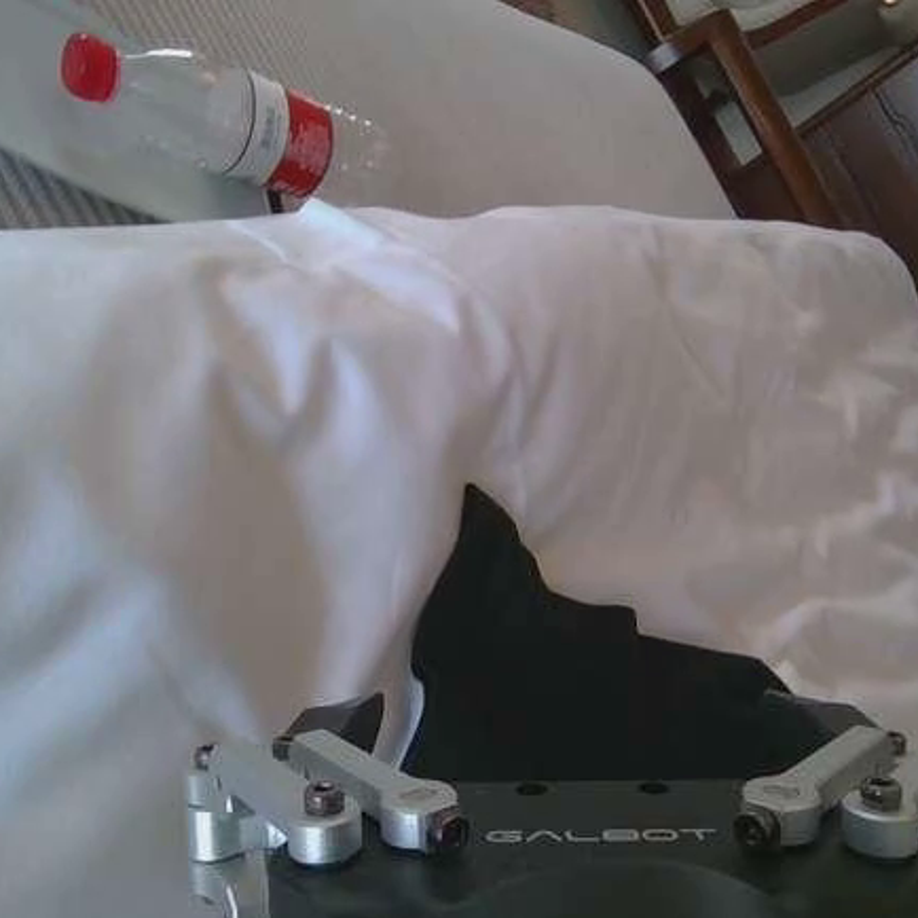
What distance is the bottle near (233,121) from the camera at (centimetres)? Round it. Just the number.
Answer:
49
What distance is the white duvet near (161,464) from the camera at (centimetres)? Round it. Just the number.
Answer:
20
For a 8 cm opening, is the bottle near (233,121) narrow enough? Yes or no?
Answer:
Yes
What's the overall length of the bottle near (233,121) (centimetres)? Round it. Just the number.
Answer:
21
